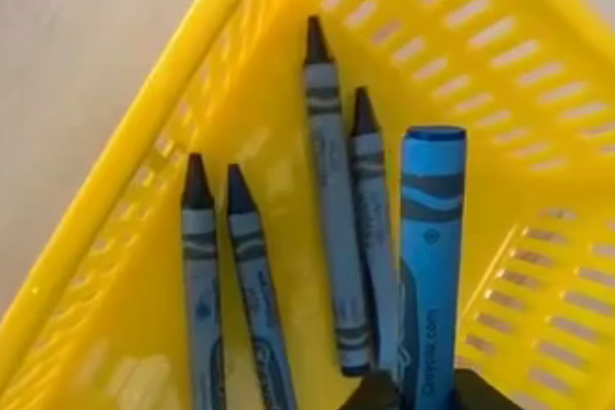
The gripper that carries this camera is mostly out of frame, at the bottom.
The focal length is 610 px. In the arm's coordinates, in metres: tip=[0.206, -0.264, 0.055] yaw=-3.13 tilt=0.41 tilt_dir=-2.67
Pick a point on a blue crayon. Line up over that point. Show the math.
Blue crayon: at (429, 292)
Going straight down, the gripper lands at: (321, 330)
Offset right in the picture: about -0.007 m, ignoring height (the point only appears right of the landing spot because of the viewpoint)
Offset up in the picture: about 0.023 m
Picture right, in the arm's axes = (cos(yaw), sin(yaw)) = (cos(-3.13), sin(-3.13)) = (-1.000, -0.012)
Picture up, in the arm's axes = (-sin(yaw), cos(yaw)) = (0.012, -1.000)
Move = offset right * picture right + offset up * picture up = -0.007 * (-1.000, -0.012) + 0.023 * (0.012, -1.000) = (0.007, -0.023) m
Target = tip + move = (0.206, -0.264) + (0.007, -0.023) = (0.213, -0.287) m
Distance to move = sqrt(0.007^2 + (-0.023)^2) = 0.024 m
Already lined up (within 0.02 m)? 0.024 >= 0.02, so no
